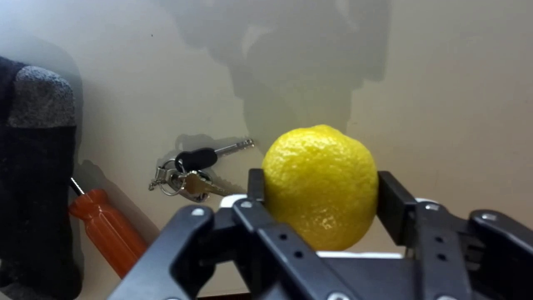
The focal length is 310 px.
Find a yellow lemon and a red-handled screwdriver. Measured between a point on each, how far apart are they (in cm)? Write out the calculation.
Yellow lemon: pixel (320, 208), depth ≈ 14.6 cm
Red-handled screwdriver: pixel (110, 231), depth ≈ 23.7 cm
Gap in the image plane ≈ 15.1 cm
Depth gap = 23.7 − 14.6 = 9.1 cm
Distance = √(gap in the image plane² + depth gap²) = √(15.1² + 9.1²) = 17.6 cm
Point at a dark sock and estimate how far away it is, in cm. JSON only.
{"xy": [38, 188], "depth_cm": 23.1}
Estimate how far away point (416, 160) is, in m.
0.21
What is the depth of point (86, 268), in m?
0.28
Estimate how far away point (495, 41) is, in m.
0.18
